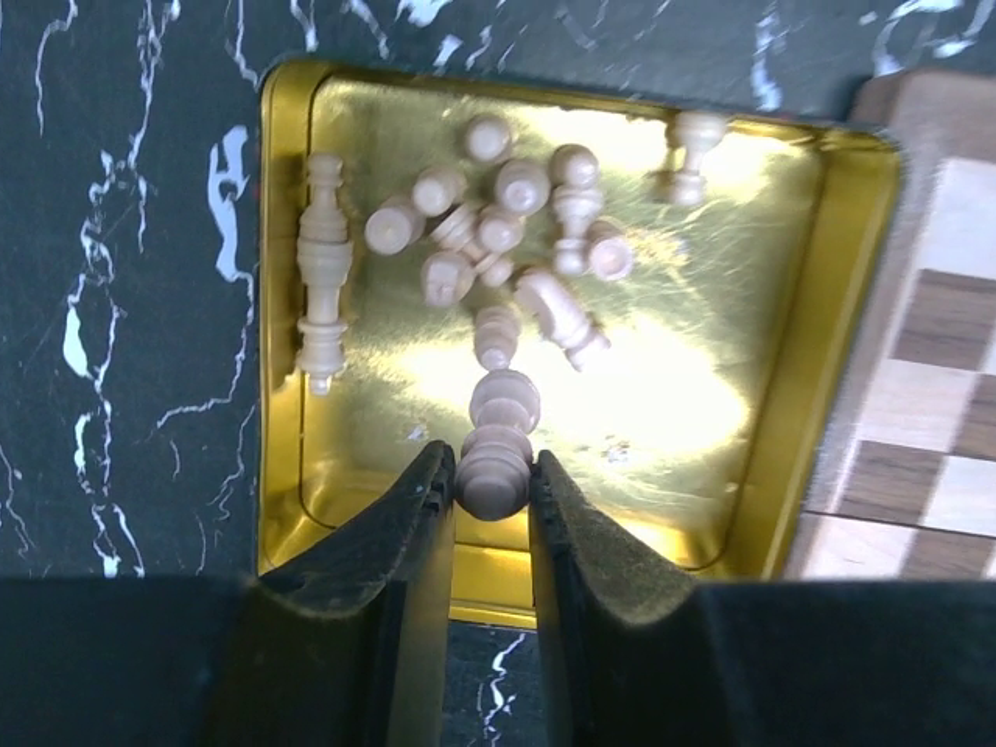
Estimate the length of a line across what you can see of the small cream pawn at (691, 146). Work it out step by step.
True size ≈ 2.7 cm
Opposite edges: (673, 204), (703, 112)
Apparent size = √((703 − 673)² + (204 − 112)²) = 97 px
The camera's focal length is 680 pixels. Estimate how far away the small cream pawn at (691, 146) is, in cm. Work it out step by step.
Distance = focal length × true size / apparent size = 680 × 2.7 / 97 = 18.9 cm
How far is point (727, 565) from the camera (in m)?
0.257
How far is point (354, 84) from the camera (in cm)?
21.5
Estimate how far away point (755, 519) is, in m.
0.241
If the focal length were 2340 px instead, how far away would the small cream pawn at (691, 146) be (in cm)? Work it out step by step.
Distance = focal length × true size / apparent size = 2340 × 2.7 / 97 = 65.1 cm
